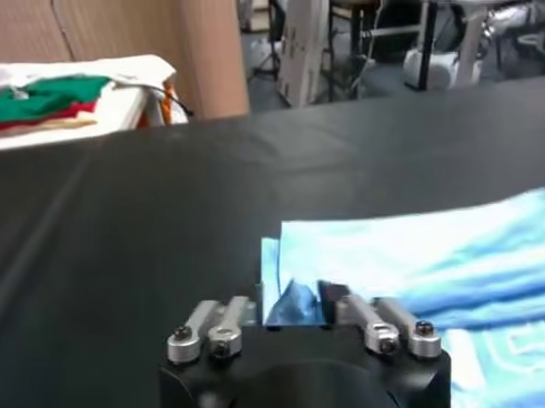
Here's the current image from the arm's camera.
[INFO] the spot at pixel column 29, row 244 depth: 356 mm
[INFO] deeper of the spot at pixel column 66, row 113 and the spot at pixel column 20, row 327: The spot at pixel column 66, row 113
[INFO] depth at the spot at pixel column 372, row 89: 3027 mm
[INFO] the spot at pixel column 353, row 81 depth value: 2215 mm
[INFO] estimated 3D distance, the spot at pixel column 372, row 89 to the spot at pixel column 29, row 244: 3047 mm
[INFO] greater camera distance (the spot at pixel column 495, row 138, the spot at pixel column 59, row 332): The spot at pixel column 495, row 138
